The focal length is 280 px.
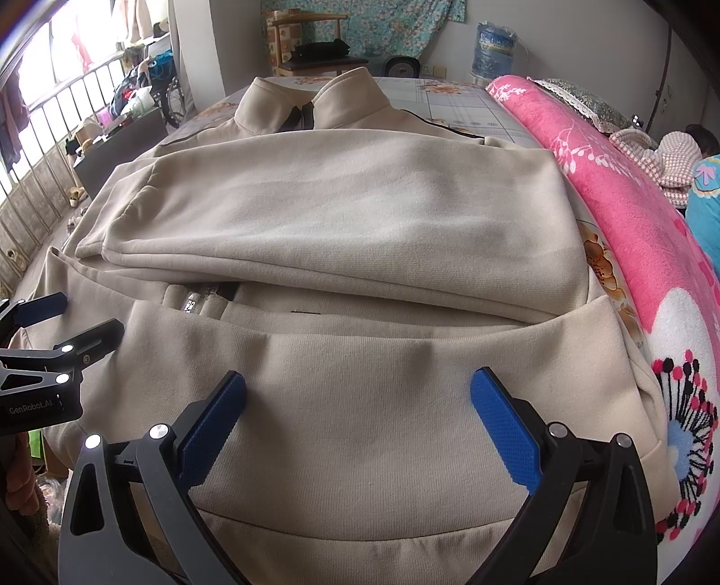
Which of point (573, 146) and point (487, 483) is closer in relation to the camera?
point (487, 483)

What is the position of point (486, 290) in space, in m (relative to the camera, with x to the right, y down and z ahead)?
(0.059, -0.003, 0.117)

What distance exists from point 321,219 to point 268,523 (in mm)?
157

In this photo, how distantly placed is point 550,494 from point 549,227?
0.156m

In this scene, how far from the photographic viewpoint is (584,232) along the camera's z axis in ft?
0.508

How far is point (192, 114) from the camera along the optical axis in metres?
1.306

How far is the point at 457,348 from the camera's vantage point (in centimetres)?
11.5

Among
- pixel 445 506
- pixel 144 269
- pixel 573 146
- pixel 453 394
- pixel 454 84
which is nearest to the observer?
pixel 445 506

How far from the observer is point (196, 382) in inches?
4.13

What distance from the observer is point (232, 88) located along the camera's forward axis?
120.9cm

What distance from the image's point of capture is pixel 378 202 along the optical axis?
16.3 centimetres

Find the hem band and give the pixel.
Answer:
(361, 540)

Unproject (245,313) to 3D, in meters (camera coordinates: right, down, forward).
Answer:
(-0.055, 0.008, 0.128)

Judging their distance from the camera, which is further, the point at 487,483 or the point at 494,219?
the point at 494,219

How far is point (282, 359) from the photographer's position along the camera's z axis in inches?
4.50

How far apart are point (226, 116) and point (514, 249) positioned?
457 mm

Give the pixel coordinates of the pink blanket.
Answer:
(631, 202)

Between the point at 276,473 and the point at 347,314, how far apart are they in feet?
0.256

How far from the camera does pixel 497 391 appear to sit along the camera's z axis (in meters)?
0.087
